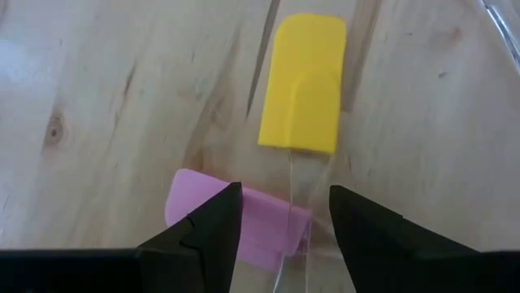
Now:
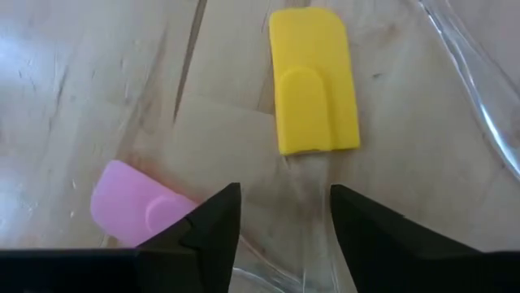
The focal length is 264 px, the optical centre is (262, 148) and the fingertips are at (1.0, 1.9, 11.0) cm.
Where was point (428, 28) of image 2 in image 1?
[491, 31]
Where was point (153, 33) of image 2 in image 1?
[226, 28]
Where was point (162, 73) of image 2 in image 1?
[235, 68]
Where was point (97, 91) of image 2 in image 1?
[167, 85]
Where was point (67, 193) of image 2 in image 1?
[136, 189]
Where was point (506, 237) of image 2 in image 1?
out of view
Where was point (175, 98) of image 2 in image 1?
[248, 94]
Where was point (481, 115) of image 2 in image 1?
out of view
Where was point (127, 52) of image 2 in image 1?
[199, 47]
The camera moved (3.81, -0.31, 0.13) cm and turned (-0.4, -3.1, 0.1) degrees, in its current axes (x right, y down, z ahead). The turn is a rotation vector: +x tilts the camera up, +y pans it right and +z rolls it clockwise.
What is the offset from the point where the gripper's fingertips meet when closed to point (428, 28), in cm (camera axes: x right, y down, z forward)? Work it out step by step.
Same point in image 1: (491, 31)
Lens distortion: small
Without the rotation = (491, 31) rotated by (0.4, 3.1, -0.1) degrees = (518, 22)
Parallax in x = 518 - 428 = 90 px
Pixels from centre = 518 - 262 = 256 px
Depth = (focal length · move right - pixels from centre · move ahead) / parallax = (264 · 3.81 - 256 · 0.13) / 90 = (1005.84 - 33.28) / 90 = 972.56 / 90 = 10.8 cm
Right of the camera ≈ 6.9 cm
Down from the camera ≈ -5.0 cm
Offset = (right, down, depth) - fingertips = (6.9, -5.0, 10.8) - (1.0, 1.9, 11.0) = (5.9, -6.9, -0.2) cm
If I closed now, would that point be between the fingertips? no
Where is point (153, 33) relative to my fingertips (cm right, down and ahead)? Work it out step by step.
Same point in image 1: (226, 28)
Lens distortion: small
Without the rotation = (226, 28) rotated by (0.4, 3.1, -0.1) degrees = (240, 27)
Parallax in x = 240 - 153 = 87 px
Pixels from centre = 240 - 262 = -22 px
Depth = (focal length · move right - pixels from centre · move ahead) / parallax = (264 · 3.81 - (-22) · 0.13) / 87 = (1005.84 - (-2.86)) / 87 = 1008.7 / 87 = 11.6 cm
Right of the camera = (x - centre x) · depth / focal length = (153 - 262) · 11.6 / 264 = -4.8 cm
Down from the camera = (y - centre y) · depth / focal length = (33 - 148) · 11.6 / 264 = -5.1 cm
Offset = (right, down, depth) - fingertips = (-4.8, -5.1, 11.6) - (1.0, 1.9, 11.0) = (-5.8, -7.0, 0.6) cm
If I closed now, would that point be between the fingertips? no
